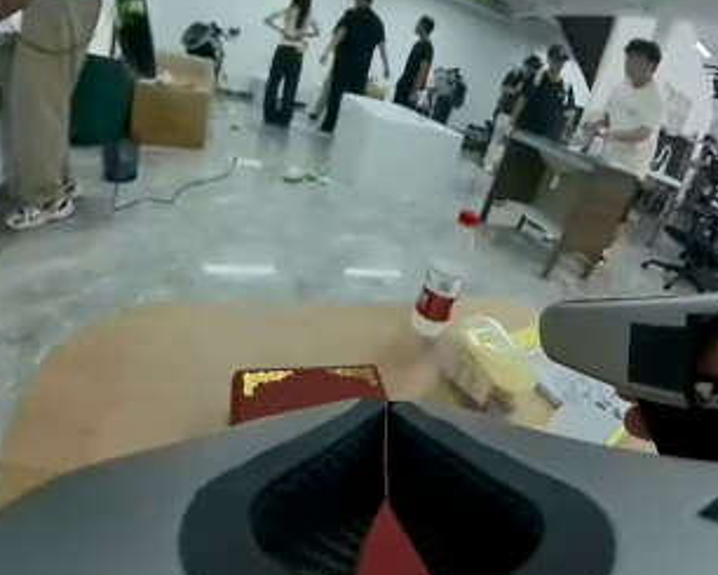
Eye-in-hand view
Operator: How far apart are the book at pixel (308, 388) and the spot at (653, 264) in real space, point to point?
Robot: Around 3.71 meters.
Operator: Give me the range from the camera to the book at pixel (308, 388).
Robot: Around 0.40 meters.
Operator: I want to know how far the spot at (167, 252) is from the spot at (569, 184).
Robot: Around 2.16 meters.
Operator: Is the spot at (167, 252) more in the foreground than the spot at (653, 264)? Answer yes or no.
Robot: Yes.
